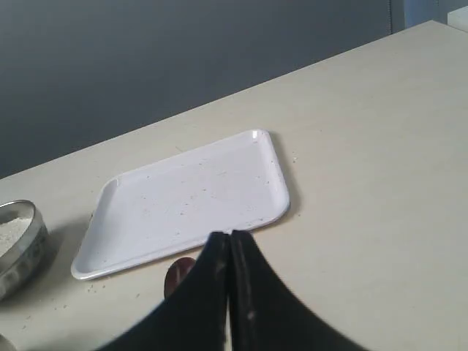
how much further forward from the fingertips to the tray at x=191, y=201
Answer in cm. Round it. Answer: 30 cm
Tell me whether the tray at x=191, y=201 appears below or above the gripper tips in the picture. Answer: above
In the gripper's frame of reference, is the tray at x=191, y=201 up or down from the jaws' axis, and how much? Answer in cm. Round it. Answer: 13 cm down
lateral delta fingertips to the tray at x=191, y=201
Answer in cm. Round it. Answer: 5 cm to the left
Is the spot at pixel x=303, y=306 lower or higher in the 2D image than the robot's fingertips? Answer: lower
